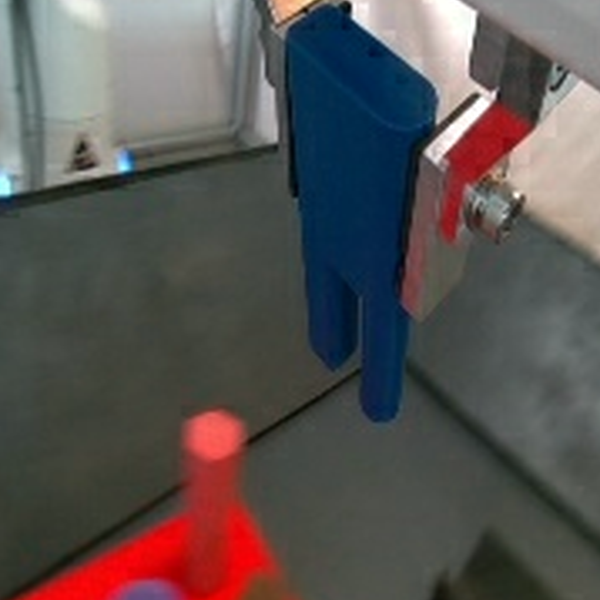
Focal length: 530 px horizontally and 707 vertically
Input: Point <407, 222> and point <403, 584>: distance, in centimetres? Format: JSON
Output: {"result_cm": 39.1}
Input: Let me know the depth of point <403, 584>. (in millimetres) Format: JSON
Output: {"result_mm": 448}
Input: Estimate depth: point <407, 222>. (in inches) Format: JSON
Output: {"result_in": 4.7}
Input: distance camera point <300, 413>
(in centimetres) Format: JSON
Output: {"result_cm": 56.8}
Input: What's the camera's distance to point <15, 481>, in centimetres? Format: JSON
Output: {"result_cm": 39.7}
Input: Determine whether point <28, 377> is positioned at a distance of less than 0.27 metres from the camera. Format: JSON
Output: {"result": false}
